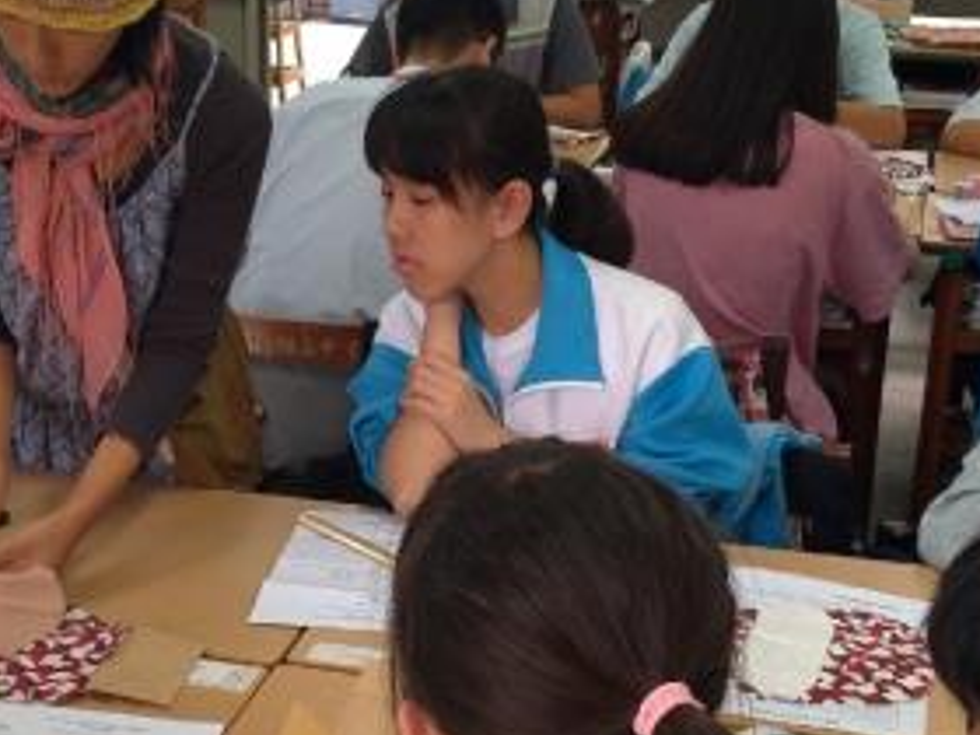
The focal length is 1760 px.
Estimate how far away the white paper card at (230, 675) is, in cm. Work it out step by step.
Endpoints: (190, 670), (258, 682)
Real span ≈ 6.5 cm
Span in pixels = √((258 − 190)² + (682 − 670)²) = 69 px
Distance from the camera = focal length × real span ÷ span in pixels = 1760 × 6.5 ÷ 69 = 165.8 cm
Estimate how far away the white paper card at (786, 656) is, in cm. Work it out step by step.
Endpoints: (786, 601), (786, 701)
Real span ≈ 9.5 cm
Span in pixels = 701 − 601 = 100 px
Distance from the camera = focal length × real span ÷ span in pixels = 1760 × 9.5 ÷ 100 = 167.2 cm
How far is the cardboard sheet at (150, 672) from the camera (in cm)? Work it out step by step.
Endpoints: (88, 691), (199, 651)
Real span ≈ 11.0 cm
Span in pixels = √((199 − 88)² + (691 − 651)²) = 118 px
Distance from the camera = focal length × real span ÷ span in pixels = 1760 × 11.0 ÷ 118 = 164.1 cm
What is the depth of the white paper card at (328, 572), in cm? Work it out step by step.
Endpoints: (258, 587), (389, 586)
Real span ≈ 13.4 cm
Span in pixels = √((389 − 258)² + (587 − 586)²) = 131 px
Distance from the camera = focal length × real span ÷ span in pixels = 1760 × 13.4 ÷ 131 = 180.0 cm
